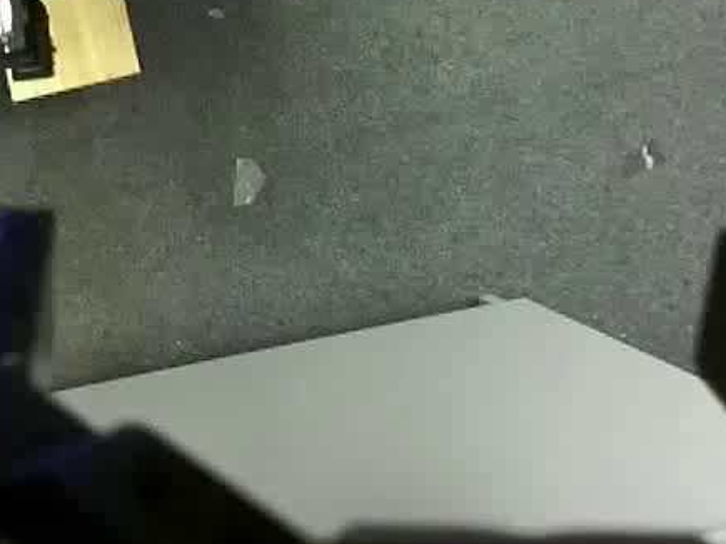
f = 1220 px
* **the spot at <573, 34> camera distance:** 1.64 m
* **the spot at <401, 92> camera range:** 1.60 m
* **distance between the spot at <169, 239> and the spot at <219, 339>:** 0.14 m
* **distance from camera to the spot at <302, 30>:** 1.56 m
